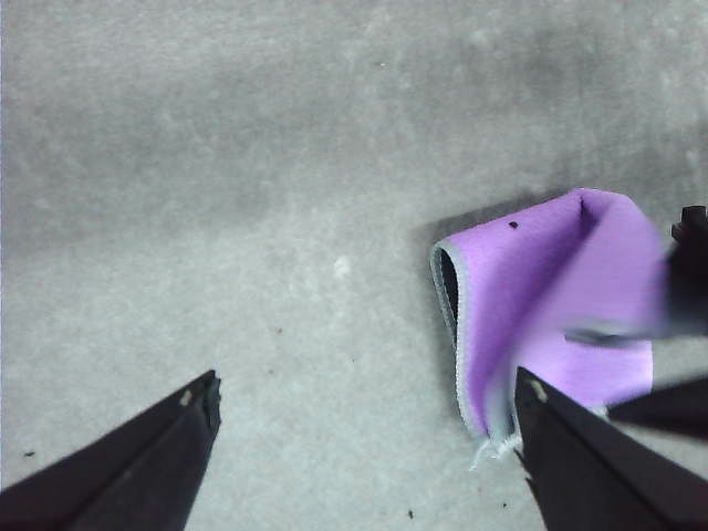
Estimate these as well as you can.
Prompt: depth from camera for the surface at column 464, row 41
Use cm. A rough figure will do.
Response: 27 cm

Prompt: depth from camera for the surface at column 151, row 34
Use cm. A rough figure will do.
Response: 22 cm

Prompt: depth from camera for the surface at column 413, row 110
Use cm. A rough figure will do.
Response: 26 cm

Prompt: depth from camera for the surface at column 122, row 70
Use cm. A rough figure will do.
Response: 22 cm

